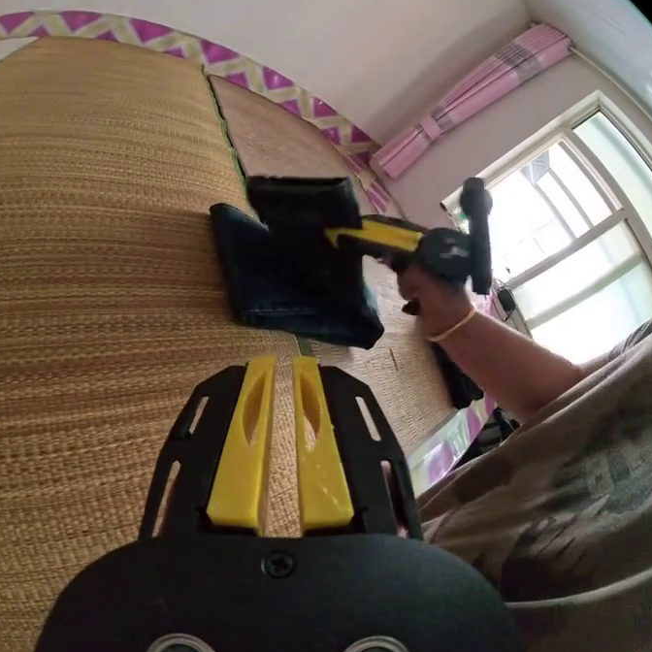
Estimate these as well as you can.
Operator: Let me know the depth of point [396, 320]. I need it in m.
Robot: 0.988 m
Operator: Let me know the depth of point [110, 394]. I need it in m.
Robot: 0.266 m
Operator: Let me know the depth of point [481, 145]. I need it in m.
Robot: 1.840 m
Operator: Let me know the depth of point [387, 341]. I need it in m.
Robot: 0.864 m
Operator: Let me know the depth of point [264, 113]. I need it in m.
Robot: 1.334 m
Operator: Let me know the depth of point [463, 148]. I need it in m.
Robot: 1.945 m
